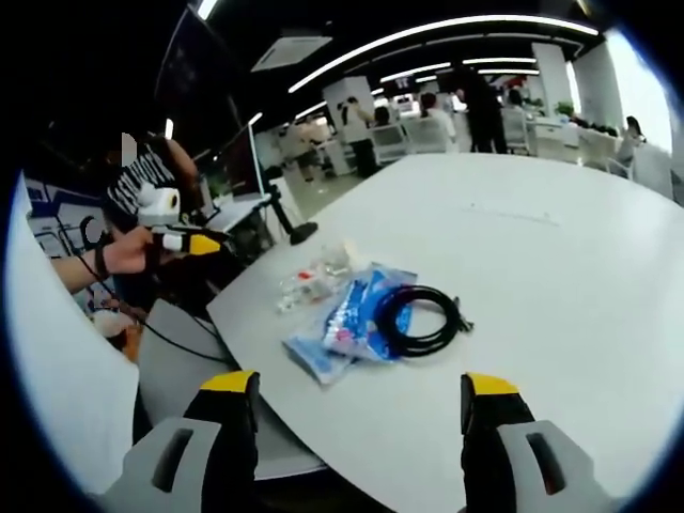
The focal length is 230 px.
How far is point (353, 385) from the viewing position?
0.259m

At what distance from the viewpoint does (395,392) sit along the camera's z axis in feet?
0.769

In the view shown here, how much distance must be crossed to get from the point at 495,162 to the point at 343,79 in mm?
4869

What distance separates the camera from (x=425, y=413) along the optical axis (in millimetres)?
202

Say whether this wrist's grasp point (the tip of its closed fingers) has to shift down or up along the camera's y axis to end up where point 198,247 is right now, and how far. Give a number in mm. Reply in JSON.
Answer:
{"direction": "up", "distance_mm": 86}

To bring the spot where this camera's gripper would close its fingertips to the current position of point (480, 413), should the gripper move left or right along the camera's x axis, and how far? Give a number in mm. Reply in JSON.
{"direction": "right", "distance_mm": 39}

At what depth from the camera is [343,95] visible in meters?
3.951

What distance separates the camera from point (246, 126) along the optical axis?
0.516 m

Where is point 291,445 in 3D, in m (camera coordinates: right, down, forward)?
(-0.078, 0.222, 0.214)

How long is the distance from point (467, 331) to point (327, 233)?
0.459 metres

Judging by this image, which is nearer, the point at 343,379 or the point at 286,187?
the point at 343,379

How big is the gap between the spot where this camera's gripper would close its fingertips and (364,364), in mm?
167

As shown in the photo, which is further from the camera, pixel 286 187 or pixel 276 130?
pixel 276 130

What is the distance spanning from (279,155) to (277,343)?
509.3cm

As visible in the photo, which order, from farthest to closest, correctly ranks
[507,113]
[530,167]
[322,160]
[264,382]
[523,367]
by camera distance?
[322,160], [507,113], [530,167], [264,382], [523,367]

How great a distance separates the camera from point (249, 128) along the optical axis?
1.674 feet

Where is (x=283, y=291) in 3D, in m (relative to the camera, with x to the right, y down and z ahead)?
(-0.150, 0.049, 0.471)

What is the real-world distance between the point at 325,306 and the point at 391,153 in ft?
8.696

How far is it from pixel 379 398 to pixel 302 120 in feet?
17.085

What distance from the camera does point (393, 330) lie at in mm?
285

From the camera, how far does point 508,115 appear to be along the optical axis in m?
1.853

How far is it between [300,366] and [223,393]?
248mm

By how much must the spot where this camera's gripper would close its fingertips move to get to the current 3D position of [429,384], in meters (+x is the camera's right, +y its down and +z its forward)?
(0.076, 0.079, 0.101)

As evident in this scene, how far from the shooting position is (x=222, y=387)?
80 millimetres

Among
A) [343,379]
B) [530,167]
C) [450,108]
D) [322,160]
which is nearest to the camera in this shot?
[343,379]

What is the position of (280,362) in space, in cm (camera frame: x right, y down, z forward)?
(-11.4, 14.8, 32.2)

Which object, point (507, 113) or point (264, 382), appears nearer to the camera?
point (264, 382)
